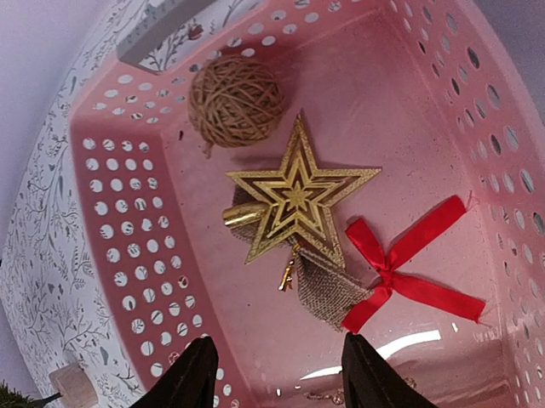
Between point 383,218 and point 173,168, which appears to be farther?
point 173,168

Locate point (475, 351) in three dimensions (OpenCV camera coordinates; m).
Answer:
(0.122, 0.090, 0.130)

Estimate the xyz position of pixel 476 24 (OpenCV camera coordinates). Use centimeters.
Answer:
(6.2, -5.5, 6.2)

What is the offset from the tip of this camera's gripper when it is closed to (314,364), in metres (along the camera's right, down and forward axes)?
(0.026, 0.057, 0.081)

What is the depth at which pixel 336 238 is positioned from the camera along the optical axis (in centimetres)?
15.6

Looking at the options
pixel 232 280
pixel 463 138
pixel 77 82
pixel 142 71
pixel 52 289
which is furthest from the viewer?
pixel 52 289

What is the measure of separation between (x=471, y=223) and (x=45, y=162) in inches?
19.49

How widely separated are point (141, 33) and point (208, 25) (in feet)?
0.112

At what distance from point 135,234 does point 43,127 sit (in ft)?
1.127

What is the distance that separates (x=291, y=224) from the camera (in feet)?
0.538

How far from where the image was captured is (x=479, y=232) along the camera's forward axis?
0.428 ft

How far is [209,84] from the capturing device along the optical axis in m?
0.133

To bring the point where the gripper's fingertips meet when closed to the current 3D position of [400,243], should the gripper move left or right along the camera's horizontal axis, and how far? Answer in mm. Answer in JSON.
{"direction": "right", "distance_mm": 68}

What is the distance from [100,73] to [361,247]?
17.8cm

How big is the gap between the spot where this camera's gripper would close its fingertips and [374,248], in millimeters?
84

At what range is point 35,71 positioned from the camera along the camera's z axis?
0.285 meters

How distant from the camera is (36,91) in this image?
0.311m

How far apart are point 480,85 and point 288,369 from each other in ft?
0.660

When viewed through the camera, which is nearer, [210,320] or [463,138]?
[463,138]

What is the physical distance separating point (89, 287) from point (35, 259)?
21.3 cm

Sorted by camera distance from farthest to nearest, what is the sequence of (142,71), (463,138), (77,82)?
(77,82) > (142,71) > (463,138)

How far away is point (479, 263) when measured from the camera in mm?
131

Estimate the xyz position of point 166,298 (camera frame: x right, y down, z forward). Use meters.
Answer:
(-0.070, 0.063, 0.174)

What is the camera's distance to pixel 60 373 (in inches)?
12.33

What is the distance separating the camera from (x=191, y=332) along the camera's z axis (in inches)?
7.06

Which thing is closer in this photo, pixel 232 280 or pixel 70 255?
pixel 232 280

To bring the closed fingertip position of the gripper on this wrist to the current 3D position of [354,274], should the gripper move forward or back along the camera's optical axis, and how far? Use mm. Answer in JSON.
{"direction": "forward", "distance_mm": 65}
